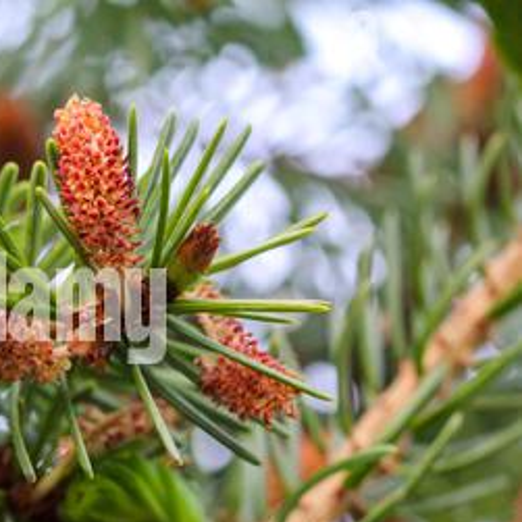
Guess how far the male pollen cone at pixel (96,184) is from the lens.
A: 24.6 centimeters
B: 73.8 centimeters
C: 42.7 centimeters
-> A
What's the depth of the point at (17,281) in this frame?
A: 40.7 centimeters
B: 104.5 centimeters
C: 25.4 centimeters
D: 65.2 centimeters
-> C
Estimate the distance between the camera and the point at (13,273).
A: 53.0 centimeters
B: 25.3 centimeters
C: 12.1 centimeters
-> B
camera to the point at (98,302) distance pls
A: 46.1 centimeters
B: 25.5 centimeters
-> B
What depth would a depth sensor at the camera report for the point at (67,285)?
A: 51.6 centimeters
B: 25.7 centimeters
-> B
